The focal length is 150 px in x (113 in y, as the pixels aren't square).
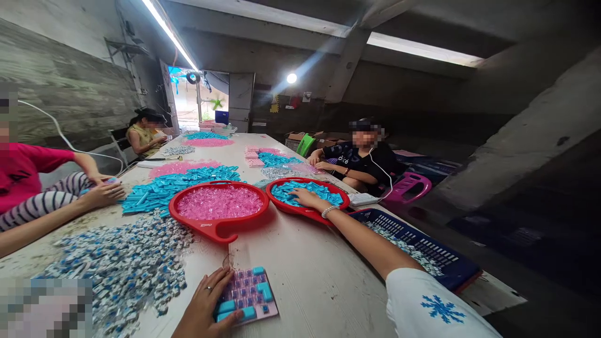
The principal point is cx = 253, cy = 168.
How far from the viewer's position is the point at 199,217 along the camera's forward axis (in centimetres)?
46.0

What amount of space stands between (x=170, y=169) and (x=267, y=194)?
624 millimetres

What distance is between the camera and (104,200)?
1.796 feet

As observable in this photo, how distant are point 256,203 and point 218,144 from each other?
1211mm

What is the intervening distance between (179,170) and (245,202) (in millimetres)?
509

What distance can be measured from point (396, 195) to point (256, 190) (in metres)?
1.857

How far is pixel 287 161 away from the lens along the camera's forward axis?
1.153 metres

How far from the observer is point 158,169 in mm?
877

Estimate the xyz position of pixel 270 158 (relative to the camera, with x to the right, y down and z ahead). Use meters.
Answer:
(0.139, -0.102, 1.167)

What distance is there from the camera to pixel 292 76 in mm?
3204

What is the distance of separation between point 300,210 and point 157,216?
0.502 m

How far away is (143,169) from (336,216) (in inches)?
41.72

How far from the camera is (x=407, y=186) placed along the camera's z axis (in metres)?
1.711

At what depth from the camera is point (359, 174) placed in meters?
0.893

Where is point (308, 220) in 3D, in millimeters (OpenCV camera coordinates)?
(220, 273, 577)

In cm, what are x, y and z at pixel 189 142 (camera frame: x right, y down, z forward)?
(-68.2, -36.4, 156.5)

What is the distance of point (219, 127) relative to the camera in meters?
2.256

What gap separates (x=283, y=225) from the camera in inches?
21.29
